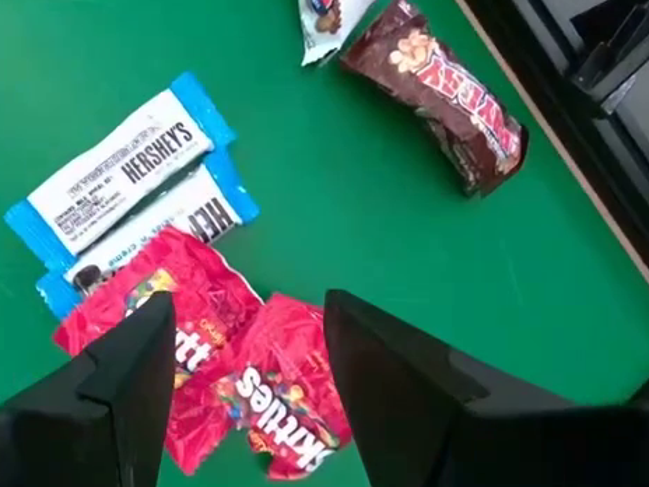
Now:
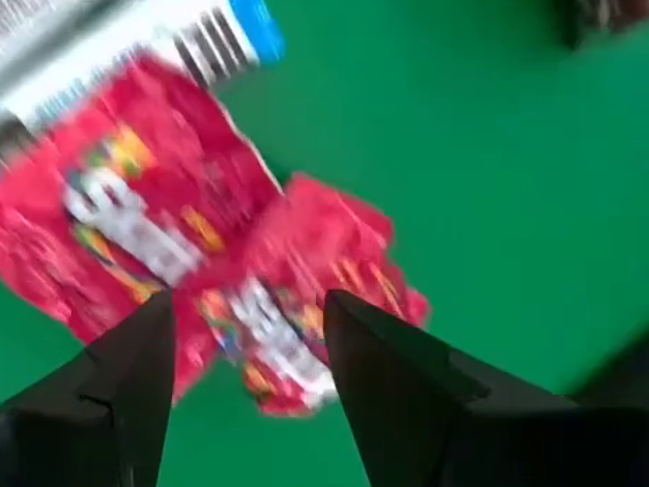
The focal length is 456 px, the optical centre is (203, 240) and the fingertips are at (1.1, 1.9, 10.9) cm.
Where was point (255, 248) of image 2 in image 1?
[248, 343]
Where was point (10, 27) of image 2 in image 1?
[95, 217]
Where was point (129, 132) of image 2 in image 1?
[163, 273]
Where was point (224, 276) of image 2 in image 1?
[228, 363]
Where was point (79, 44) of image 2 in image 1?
[133, 222]
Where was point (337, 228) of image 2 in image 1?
[305, 327]
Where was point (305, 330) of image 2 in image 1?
[291, 404]
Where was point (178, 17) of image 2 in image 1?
[191, 205]
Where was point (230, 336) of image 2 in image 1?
[237, 409]
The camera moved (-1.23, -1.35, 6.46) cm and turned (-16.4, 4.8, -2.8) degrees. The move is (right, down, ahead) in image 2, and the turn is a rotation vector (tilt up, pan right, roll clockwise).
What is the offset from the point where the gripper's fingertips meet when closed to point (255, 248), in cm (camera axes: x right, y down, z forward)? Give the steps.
Same point in image 1: (248, 343)
Lens distortion: small
With the camera's turn undone = (248, 343) rotated by (16.4, -4.8, 2.8) degrees = (207, 212)
Shift in x = 207 - 255 = -48 px
Pixels from centre = 207 - 203 = 4 px
Depth = (focal length * move right - pixels from centre * move ahead) / shift = (456 * (-1.23) - 4 * 6.46) / (-48) = (-560.88 - 25.84) / (-48) = -586.72 / (-48) = 12.2 cm
Right of the camera = (x - centre x) * depth / focal length = (255 - 203) * 12.2 / 456 = 1.4 cm
Down from the camera = (y - centre y) * depth / focal length = (248 - 240) * 12.2 / 456 = 0.2 cm
Offset = (right, down, depth) - fingertips = (1.4, 0.2, 12.2) - (1.1, 1.9, 10.9) = (0.3, -1.7, 1.3) cm
Between the fingers? no
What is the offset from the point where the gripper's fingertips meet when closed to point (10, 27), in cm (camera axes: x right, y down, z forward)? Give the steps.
Same point in image 1: (95, 217)
Lens distortion: small
With the camera's turn undone = (95, 217) rotated by (16.4, -4.8, 2.8) degrees = (50, 71)
Shift in y = 71 - 27 = 44 px
Pixels from centre = 71 - 240 = -169 px
Depth = (focal length * move down - pixels from centre * move ahead) / shift = (456 * (-1.35) - (-169) * 6.46) / 44 = (-615.6 - (-1091.74)) / 44 = 476.14 / 44 = 10.8 cm
Right of the camera = (x - centre x) * depth / focal length = (10 - 203) * 10.8 / 456 = -4.6 cm
Down from the camera = (y - centre y) * depth / focal length = (27 - 240) * 10.8 / 456 = -5.0 cm
Offset = (right, down, depth) - fingertips = (-4.6, -5.0, 10.8) - (1.1, 1.9, 10.9) = (-5.7, -6.9, -0.1) cm
Between the fingers? no
